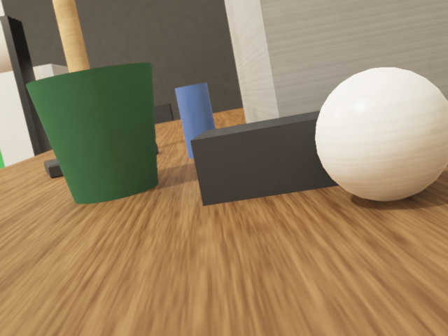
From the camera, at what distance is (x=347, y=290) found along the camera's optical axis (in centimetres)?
13.2

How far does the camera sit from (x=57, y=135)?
322 millimetres

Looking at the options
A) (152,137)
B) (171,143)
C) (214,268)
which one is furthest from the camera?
(171,143)

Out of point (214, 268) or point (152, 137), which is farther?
point (152, 137)

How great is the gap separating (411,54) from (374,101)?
0.141 m

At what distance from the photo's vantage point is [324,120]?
198 mm

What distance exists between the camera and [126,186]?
330 mm

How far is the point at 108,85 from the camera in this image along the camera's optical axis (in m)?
0.310

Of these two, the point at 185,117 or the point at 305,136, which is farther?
the point at 185,117

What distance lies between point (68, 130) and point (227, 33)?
10.872 feet

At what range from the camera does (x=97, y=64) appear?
4319 mm

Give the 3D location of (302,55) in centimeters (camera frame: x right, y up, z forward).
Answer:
(4.9, 7.0, 29.8)

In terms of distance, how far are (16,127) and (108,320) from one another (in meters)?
3.023

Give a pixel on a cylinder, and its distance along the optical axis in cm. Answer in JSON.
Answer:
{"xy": [194, 112], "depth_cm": 46.0}

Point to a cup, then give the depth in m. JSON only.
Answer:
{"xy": [101, 129], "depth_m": 0.315}

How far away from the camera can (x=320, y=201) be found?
0.228 metres

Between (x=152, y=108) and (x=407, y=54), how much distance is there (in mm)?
175

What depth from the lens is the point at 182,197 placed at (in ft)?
0.974

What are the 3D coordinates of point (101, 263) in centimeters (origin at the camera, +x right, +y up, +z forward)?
(-5.0, -3.9, 19.5)
